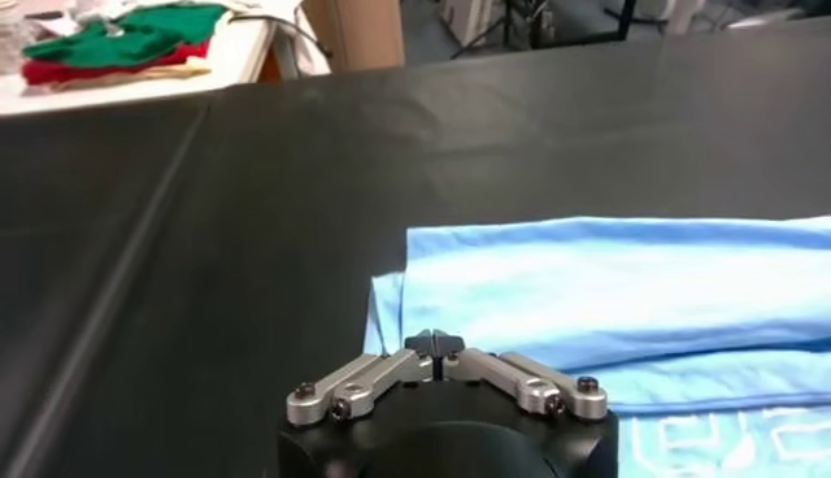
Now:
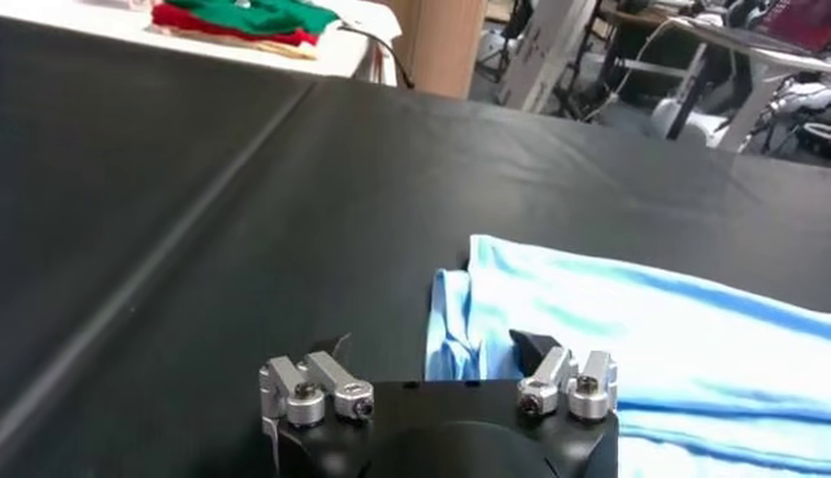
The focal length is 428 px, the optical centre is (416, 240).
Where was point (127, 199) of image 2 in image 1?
[35, 314]
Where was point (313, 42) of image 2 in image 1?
[201, 52]
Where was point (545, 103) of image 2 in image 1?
[491, 9]
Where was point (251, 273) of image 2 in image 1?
[171, 360]
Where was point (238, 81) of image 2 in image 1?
[131, 128]
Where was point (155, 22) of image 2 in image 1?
[31, 84]
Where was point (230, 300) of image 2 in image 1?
[154, 399]
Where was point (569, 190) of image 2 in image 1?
[491, 147]
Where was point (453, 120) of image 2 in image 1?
[361, 100]
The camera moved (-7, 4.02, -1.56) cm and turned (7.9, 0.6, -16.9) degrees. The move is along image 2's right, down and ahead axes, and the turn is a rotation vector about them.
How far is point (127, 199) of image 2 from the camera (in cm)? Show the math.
Same point in image 1: (35, 314)
Lens distortion: small
Without the rotation = (35, 314) rotated by (-7.9, -0.6, 16.9) degrees = (7, 257)
Parallax in x = 7 − 127 = -120 px
Pixels from centre = 7 − 416 = -409 px
Depth = (focal length × move right − pixels from centre × move ahead) ÷ parallax = (428 × (-7) − (-409) × (-1.56)) ÷ (-120) = (-2996 − 638.04) ÷ (-120) = -3634.04 ÷ (-120) = 30.3 cm
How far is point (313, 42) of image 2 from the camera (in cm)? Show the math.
Same point in image 1: (201, 52)
Lens distortion: small
Without the rotation = (201, 52) rotated by (-7.9, -0.6, 16.9) degrees = (260, 66)
Parallax in x = 260 − 313 = -53 px
Pixels from centre = 260 − 416 = -156 px
Depth = (focal length × move right − pixels from centre × move ahead) ÷ parallax = (428 × (-7) − (-156) × (-1.56)) ÷ (-53) = (-2996 − 243.36) ÷ (-53) = -3239.36 ÷ (-53) = 61.1 cm
